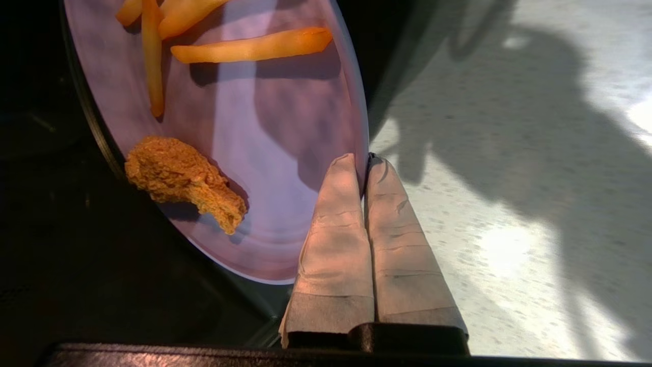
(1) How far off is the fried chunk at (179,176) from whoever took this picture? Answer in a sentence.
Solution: The fried chunk at (179,176) sits about 7.7 inches away.
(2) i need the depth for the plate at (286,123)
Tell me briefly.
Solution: About 7.1 inches.
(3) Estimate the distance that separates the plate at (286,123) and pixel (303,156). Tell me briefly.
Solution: About 0.8 inches, straight-line.
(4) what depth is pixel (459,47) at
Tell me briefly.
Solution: Around 7.7 inches.
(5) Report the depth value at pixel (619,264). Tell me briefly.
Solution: Close to 7.4 inches.
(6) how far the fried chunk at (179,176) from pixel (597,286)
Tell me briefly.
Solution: Straight line: 10.4 inches.
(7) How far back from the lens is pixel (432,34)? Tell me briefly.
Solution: Around 7.9 inches.
